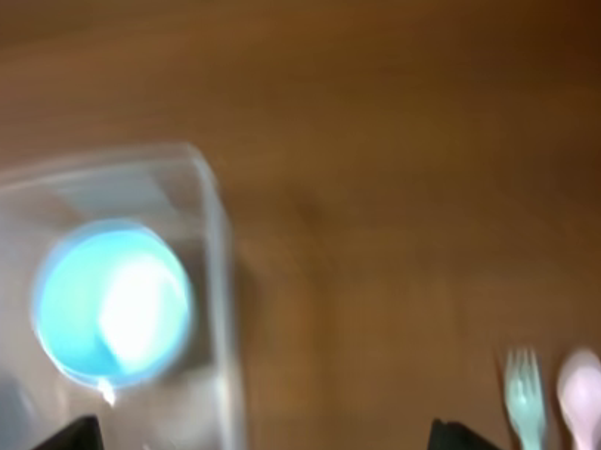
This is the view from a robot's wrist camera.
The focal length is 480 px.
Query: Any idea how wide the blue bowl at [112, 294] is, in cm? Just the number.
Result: 12.5
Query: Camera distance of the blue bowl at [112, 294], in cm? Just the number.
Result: 39.8
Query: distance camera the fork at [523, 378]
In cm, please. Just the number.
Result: 36.0
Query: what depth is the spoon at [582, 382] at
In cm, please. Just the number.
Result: 34.8
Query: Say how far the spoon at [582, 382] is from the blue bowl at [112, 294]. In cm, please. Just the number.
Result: 36.9
